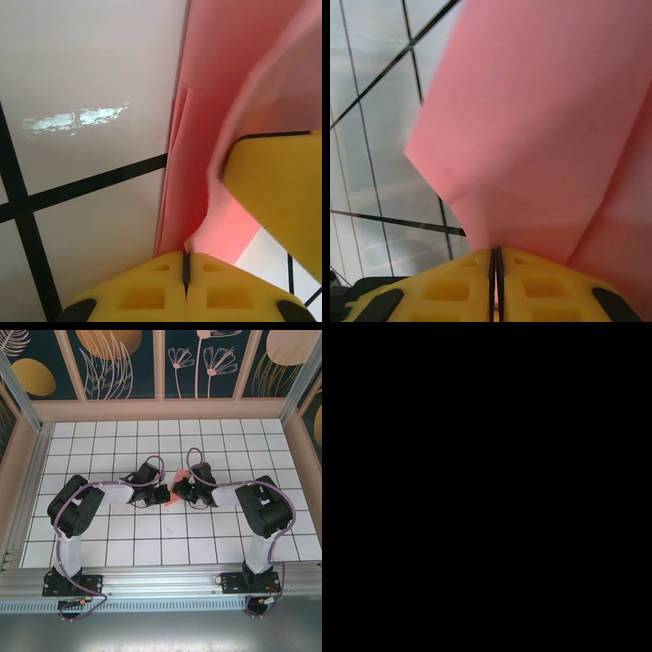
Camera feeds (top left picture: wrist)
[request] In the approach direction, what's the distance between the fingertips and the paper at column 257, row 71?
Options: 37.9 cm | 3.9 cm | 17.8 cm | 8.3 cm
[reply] 3.9 cm
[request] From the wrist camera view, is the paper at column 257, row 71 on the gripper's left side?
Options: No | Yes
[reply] No
